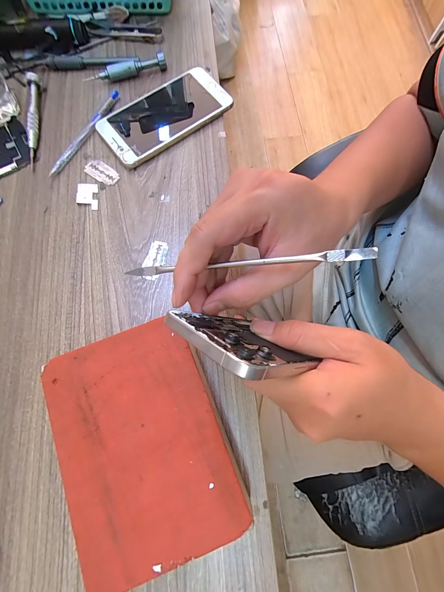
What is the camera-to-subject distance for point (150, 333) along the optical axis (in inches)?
8.20

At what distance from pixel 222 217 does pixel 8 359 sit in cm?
24.2

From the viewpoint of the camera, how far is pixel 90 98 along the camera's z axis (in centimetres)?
32.9

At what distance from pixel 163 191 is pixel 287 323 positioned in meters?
0.20

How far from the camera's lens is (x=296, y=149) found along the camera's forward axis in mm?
1203

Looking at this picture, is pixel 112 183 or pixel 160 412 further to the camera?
pixel 112 183

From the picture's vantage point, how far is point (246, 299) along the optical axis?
0.18 metres

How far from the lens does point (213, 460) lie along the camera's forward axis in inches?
7.27

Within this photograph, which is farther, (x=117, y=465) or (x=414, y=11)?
(x=414, y=11)

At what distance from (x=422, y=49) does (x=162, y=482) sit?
6.637 ft

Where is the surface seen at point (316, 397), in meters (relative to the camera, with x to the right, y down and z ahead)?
(0.056, 0.060, 0.154)

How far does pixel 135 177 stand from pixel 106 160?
0.141ft

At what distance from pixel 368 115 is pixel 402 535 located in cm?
150.1

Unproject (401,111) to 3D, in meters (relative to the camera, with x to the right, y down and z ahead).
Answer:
(0.194, -0.201, 0.284)

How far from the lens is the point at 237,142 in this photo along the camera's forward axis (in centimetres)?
121.0

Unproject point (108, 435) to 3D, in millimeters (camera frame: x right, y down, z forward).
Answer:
(-83, 101, 190)

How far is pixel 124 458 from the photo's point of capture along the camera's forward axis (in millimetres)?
184

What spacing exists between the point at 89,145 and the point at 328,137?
122.6 centimetres

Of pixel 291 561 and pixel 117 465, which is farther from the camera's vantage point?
pixel 291 561

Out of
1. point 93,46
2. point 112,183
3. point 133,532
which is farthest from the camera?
point 93,46

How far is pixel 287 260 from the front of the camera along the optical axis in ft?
0.54

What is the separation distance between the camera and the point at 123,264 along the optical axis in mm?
271

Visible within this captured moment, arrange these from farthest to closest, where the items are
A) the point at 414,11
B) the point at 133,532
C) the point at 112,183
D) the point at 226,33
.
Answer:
the point at 414,11 > the point at 226,33 > the point at 112,183 > the point at 133,532
